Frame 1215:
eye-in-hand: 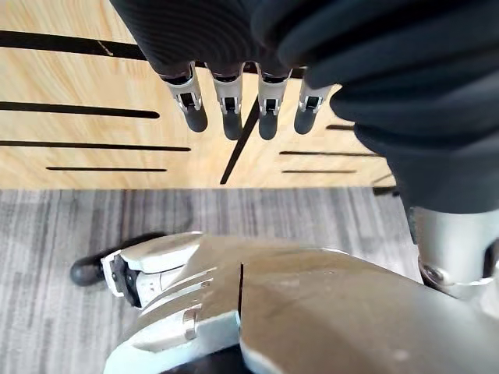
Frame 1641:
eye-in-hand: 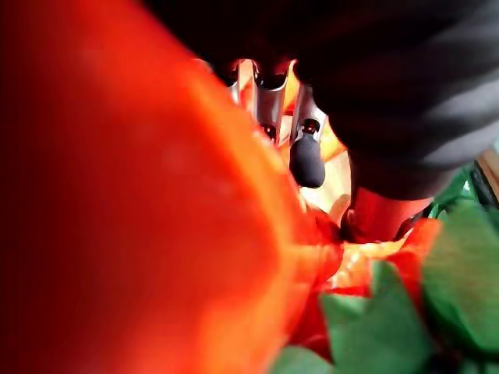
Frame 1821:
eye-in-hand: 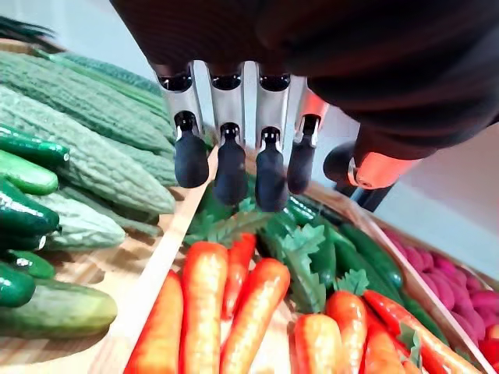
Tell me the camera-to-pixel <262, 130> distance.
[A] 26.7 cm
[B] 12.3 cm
B
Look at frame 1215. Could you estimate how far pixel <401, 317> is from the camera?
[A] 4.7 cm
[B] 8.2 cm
B
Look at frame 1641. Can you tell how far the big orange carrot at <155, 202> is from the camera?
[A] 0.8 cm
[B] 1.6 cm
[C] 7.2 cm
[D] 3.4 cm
C
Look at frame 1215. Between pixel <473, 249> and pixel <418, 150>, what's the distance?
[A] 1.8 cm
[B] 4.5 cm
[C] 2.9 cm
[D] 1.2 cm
B
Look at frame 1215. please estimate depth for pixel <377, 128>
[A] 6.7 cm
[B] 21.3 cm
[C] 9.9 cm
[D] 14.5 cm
A
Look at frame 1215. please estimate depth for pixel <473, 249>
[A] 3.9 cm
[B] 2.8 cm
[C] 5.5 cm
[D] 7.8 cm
D
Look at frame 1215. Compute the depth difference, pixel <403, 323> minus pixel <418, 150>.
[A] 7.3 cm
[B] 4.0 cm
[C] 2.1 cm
C
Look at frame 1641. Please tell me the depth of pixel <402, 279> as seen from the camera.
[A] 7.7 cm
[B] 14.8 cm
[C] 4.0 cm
A
